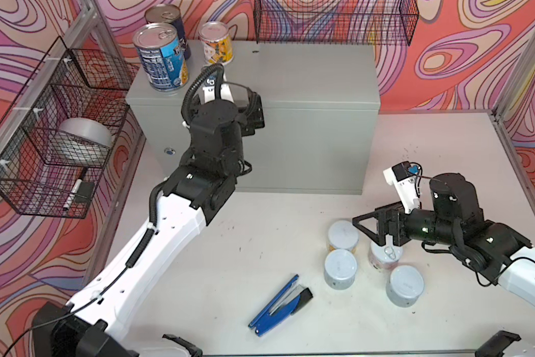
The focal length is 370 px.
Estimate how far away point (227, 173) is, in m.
0.563
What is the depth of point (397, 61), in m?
1.152
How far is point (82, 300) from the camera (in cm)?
41.5
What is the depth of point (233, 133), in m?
0.547
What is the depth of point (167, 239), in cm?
47.3
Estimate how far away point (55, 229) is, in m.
0.841
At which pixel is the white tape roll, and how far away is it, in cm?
(83, 137), 72.9 cm
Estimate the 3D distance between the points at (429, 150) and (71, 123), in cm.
94.3
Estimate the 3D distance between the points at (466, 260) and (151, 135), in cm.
70.7
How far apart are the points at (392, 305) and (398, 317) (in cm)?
2.7
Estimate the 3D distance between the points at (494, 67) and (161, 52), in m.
0.986
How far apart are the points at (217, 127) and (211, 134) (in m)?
0.013
